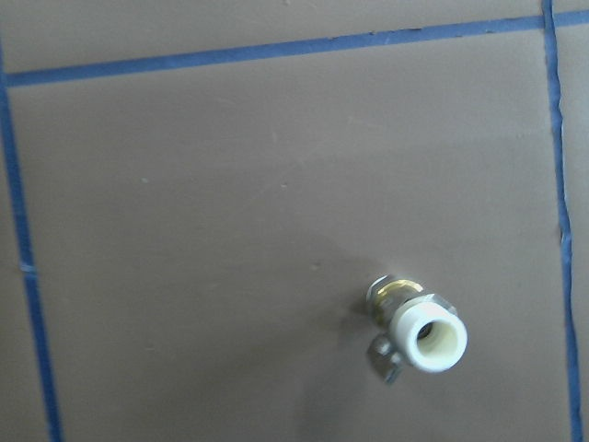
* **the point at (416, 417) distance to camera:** 35.4cm
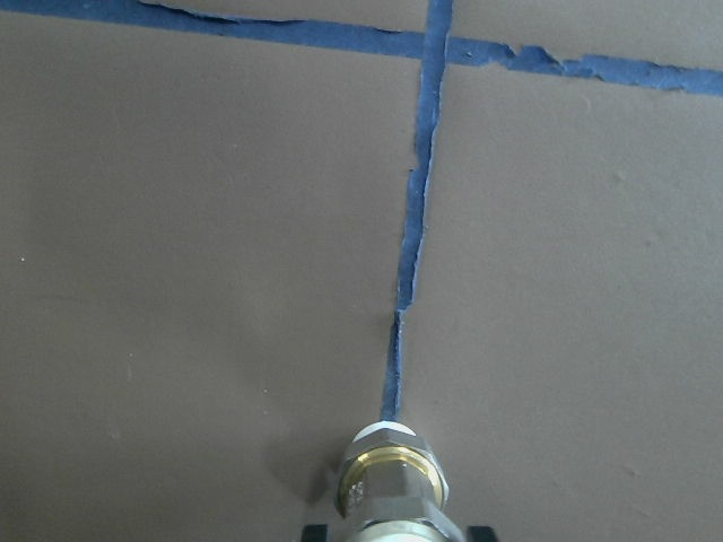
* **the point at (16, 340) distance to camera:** 21.5cm
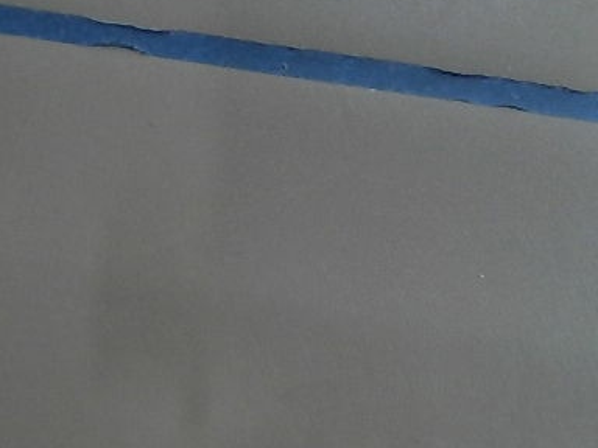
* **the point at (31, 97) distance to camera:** 25.0cm
